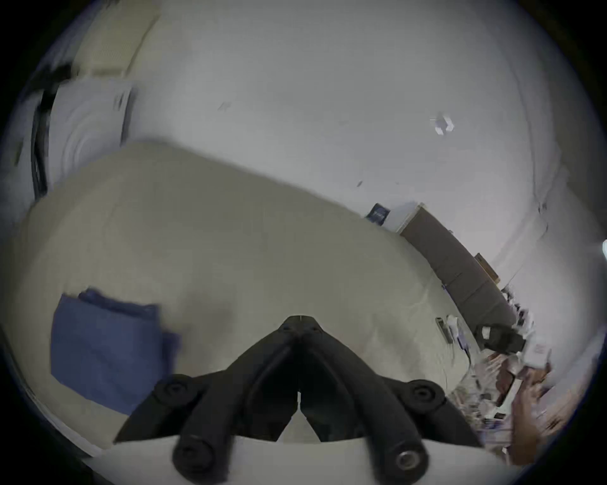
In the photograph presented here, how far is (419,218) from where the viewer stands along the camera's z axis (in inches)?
48.43

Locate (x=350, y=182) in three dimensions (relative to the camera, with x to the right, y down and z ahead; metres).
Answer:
(0.320, -0.412, 1.153)

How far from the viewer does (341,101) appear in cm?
79.6

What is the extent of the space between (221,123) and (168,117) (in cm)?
34.8

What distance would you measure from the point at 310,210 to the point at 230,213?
448mm

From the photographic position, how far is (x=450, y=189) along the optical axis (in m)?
1.303

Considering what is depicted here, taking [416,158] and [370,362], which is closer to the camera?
[370,362]

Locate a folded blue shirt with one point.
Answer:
[104, 348]

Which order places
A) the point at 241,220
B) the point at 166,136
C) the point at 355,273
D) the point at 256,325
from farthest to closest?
1. the point at 166,136
2. the point at 355,273
3. the point at 241,220
4. the point at 256,325

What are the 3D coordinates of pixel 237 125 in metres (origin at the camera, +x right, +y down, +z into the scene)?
(-0.364, -0.644, 0.803)

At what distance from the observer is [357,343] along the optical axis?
38.3 centimetres

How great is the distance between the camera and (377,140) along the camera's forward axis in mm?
974

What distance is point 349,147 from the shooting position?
38.98 inches

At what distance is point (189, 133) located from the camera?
0.757 meters

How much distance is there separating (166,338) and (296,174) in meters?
1.042

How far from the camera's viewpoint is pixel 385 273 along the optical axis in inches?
29.05

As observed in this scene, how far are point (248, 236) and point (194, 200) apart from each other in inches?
8.36

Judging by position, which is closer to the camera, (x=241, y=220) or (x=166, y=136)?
(x=241, y=220)
